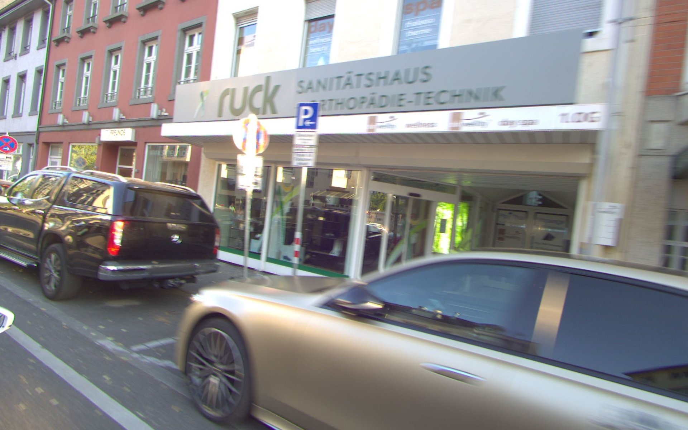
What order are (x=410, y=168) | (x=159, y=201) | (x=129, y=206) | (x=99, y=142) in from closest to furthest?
(x=129, y=206) → (x=159, y=201) → (x=410, y=168) → (x=99, y=142)

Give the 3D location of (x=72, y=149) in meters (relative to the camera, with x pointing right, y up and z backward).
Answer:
(-11.31, 2.98, -14.63)

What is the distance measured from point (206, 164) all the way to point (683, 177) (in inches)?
386

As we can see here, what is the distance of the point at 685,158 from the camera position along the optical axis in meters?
4.31

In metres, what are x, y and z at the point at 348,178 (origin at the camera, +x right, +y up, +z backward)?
(0.11, 1.61, -13.02)

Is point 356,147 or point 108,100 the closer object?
point 356,147

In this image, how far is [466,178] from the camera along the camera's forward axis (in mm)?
6373

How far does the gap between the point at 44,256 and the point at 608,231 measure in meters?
7.86

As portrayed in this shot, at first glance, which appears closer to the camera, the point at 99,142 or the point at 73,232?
the point at 73,232

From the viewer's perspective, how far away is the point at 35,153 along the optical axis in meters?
16.2

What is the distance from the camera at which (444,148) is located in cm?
585

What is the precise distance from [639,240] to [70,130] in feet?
60.0

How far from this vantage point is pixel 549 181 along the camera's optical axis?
5737 millimetres

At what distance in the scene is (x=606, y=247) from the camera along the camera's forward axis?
502 centimetres

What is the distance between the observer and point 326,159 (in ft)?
23.5

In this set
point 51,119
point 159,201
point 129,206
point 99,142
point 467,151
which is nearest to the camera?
point 129,206

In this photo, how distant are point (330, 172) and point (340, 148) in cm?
139

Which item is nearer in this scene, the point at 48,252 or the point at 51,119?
the point at 48,252

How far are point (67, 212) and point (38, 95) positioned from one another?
1747 centimetres

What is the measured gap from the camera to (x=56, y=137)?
49.9 ft

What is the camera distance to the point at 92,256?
4.32 metres

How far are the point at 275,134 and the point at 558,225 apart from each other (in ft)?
27.0

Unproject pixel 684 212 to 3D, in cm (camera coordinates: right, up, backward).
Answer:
(447, 15, -466)
